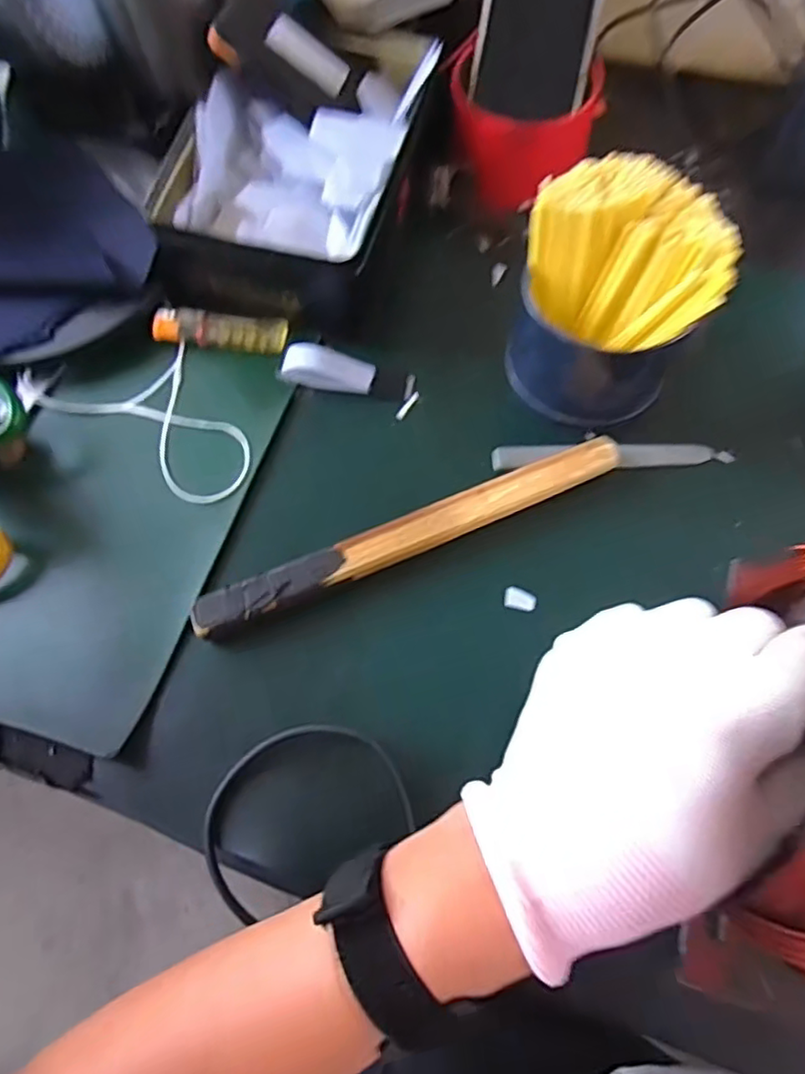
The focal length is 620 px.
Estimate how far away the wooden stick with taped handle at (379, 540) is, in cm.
35.9
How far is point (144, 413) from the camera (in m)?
0.399
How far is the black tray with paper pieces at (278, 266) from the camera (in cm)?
43.2
